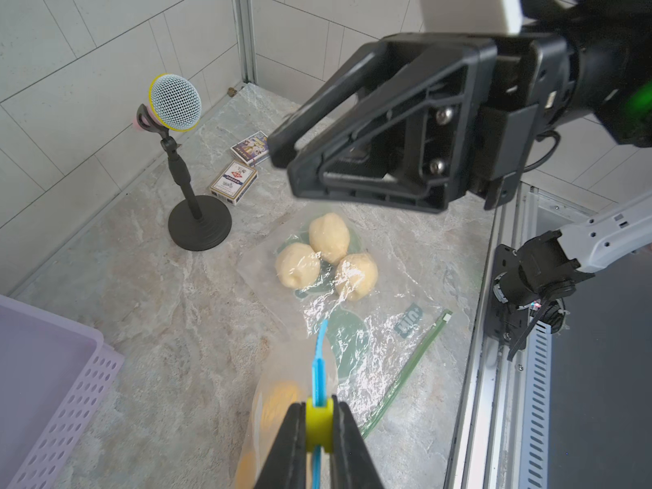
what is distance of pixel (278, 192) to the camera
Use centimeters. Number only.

58.3

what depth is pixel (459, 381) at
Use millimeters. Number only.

443

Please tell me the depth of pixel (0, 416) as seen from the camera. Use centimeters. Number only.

33.5

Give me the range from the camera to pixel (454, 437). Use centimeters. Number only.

40.6

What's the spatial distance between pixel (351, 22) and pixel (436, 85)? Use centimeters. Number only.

60.0

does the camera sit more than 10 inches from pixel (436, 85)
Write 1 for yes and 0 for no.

0

